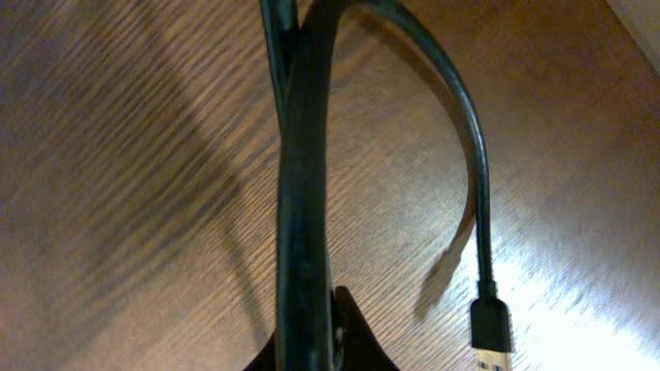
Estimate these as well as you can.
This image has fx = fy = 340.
[request] What is the distance between the camera and the spot at pixel (x=190, y=36)? Report lengths in metres. Answer in JSON.
[reply] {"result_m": 0.133}
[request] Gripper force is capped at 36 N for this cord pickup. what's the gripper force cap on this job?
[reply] 36 N
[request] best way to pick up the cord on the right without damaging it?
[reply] grip the plug housing gently, don't yank the cord
[request] What's the camera depth reading for the spot at pixel (x=27, y=97)? Report lengths in metres. Answer in JSON.
[reply] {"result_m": 0.133}
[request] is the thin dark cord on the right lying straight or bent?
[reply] bent in a curve
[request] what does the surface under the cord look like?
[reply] It's brown with a streaky wood-grain pattern.
